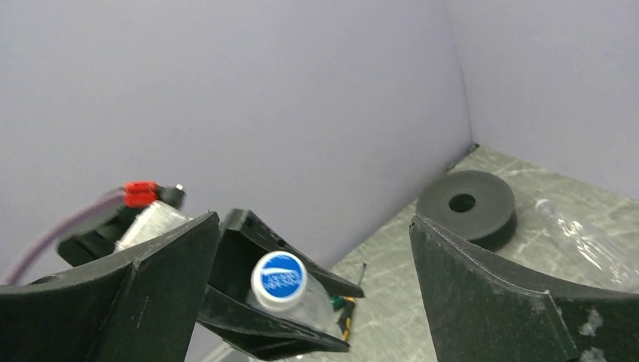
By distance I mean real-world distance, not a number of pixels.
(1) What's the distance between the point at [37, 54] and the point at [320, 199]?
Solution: Around 54.5 centimetres, point to point.
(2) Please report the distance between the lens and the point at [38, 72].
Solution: The depth is 46.9 centimetres.
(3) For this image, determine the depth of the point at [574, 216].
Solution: Depth: 64.0 centimetres.
